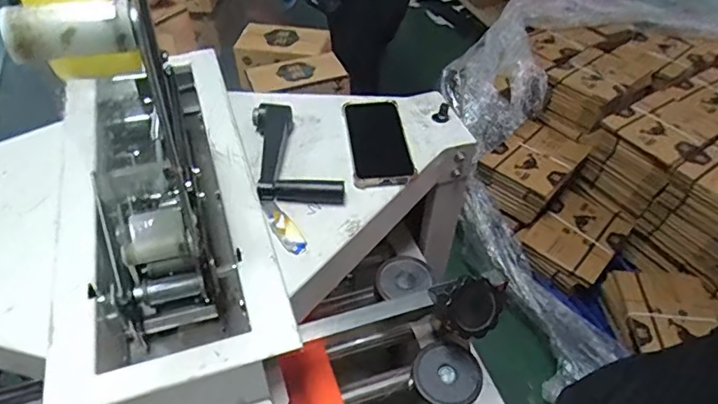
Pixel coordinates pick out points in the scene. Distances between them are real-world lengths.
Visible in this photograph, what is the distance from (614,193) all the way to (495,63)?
52.1 centimetres

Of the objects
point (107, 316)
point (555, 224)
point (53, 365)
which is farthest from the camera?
point (555, 224)

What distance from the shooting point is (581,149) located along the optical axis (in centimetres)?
151.2

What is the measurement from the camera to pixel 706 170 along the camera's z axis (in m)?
1.305

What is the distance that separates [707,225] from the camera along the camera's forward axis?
4.345ft

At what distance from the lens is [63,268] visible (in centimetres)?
51.8

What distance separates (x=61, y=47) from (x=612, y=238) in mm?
1494

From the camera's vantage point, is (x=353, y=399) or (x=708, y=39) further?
(x=708, y=39)

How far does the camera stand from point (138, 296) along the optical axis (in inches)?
21.30

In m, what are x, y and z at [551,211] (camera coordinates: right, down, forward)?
(0.562, 0.028, 1.530)

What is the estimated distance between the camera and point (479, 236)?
1548 mm

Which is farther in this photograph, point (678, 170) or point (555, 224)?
point (555, 224)

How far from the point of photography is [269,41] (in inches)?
43.94

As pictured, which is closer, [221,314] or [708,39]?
[221,314]

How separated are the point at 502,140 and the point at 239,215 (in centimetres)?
114.6

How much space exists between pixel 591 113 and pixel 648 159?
0.219 m

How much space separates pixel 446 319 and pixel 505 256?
980mm

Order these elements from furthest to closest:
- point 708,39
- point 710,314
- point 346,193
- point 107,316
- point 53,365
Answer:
1. point 708,39
2. point 710,314
3. point 346,193
4. point 107,316
5. point 53,365

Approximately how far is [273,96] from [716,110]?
1.362 m

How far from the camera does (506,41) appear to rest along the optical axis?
1.662 m

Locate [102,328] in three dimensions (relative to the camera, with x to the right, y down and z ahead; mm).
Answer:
(-247, 122, 506)

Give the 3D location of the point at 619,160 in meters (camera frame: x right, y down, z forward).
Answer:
(0.722, -0.115, 1.454)

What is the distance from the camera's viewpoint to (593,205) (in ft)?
5.004
